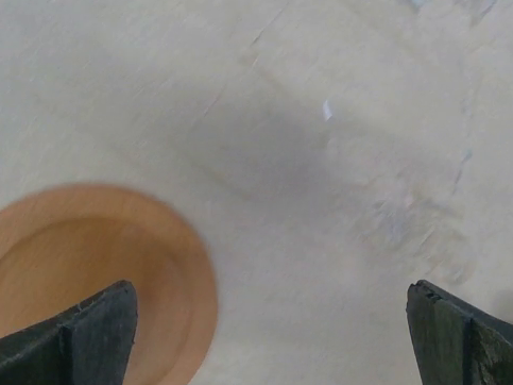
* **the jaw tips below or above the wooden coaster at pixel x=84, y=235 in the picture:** below
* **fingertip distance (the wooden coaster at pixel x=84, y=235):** 6 cm
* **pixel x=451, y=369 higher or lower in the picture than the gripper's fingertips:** lower
